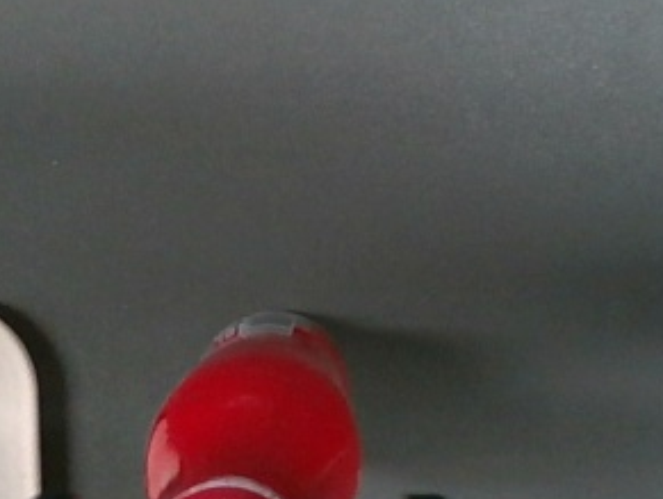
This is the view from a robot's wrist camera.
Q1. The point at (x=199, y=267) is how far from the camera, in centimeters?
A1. 30.7 cm

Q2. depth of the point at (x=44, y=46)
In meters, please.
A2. 0.301 m

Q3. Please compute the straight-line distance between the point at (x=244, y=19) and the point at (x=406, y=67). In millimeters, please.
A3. 59 mm

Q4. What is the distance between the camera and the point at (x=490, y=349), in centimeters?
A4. 31.4 cm

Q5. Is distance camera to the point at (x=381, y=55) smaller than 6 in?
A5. Nope

